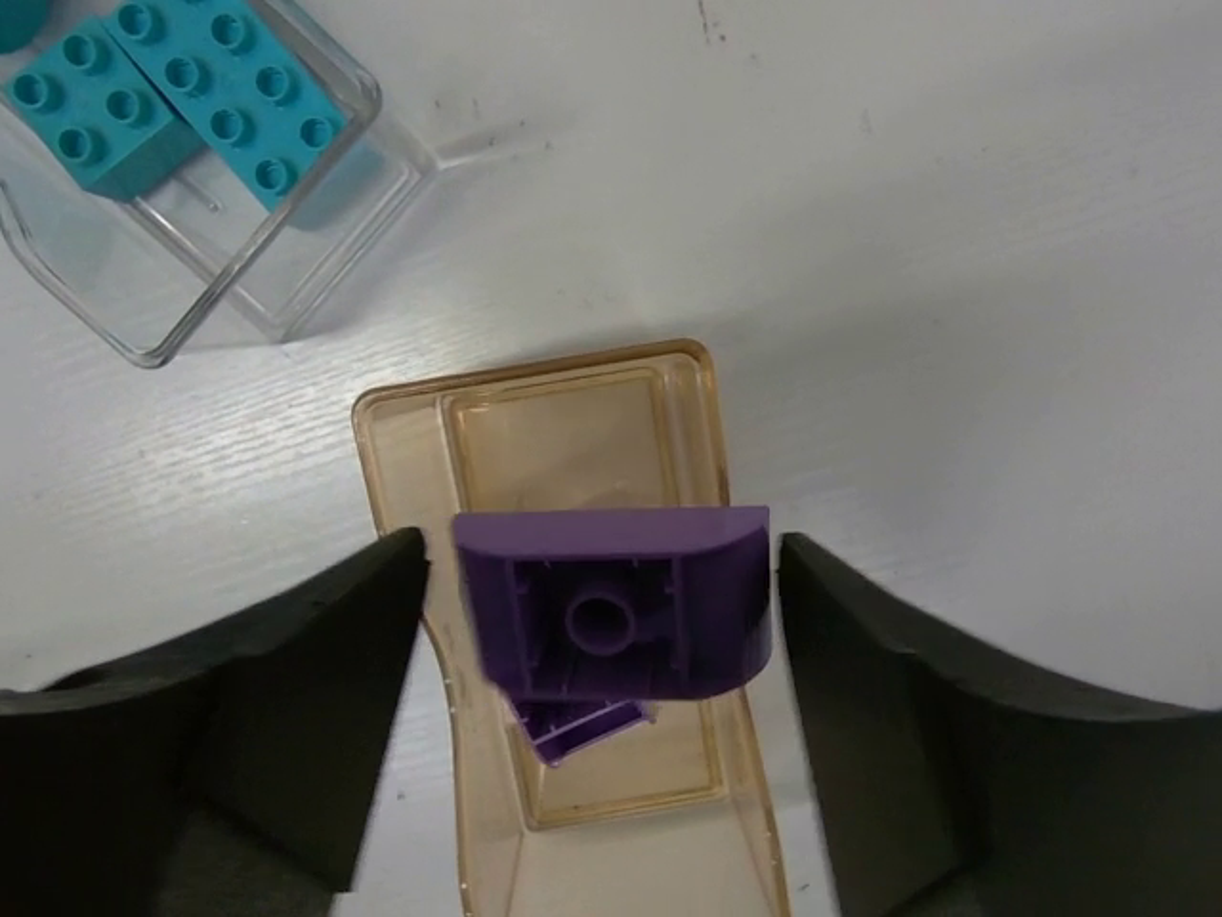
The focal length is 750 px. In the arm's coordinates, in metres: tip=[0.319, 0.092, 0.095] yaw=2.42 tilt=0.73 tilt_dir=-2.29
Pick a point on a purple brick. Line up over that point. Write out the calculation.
Purple brick: at (592, 602)
Going straight down, the gripper lands at: (598, 549)
Error right in the picture ≈ 0.000 m
Error up in the picture ≈ -0.004 m
Picture right, in the arm's axes = (cos(yaw), sin(yaw)) = (cos(2.42), sin(2.42)) = (-0.751, 0.661)
Picture up, in the arm's axes = (-sin(yaw), cos(yaw)) = (-0.661, -0.751)
Move = error right × picture right + error up × picture up = 0.000 × (-0.751, 0.661) + (-0.004) × (-0.661, -0.751) = (0.003, 0.003) m
Target = tip + move = (0.319, 0.092) + (0.003, 0.003) = (0.322, 0.095) m
Length of the move = √(0.003² + 0.003²) = 0.004 m
Lined up before moving (within 0.02 m)? 0.004 < 0.02, so yes
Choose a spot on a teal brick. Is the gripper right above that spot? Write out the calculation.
Teal brick: at (83, 96)
Going straight down, the gripper lands at: (598, 549)
Error right in the picture ≈ -0.134 m
Error up in the picture ≈ 0.103 m
Picture right, in the arm's axes = (cos(yaw), sin(yaw)) = (cos(2.42), sin(2.42)) = (-0.751, 0.661)
Picture up, in the arm's axes = (-sin(yaw), cos(yaw)) = (-0.661, -0.751)
Move = error right × picture right + error up × picture up = -0.134 × (-0.751, 0.661) + 0.103 × (-0.661, -0.751) = (0.033, -0.166) m
Target = tip + move = (0.319, 0.092) + (0.033, -0.166) = (0.352, -0.074) m
Length of the move = √(0.033² + (-0.166)²) = 0.169 m
Lined up (within 0.02 m)? 0.169 ≥ 0.02, so no
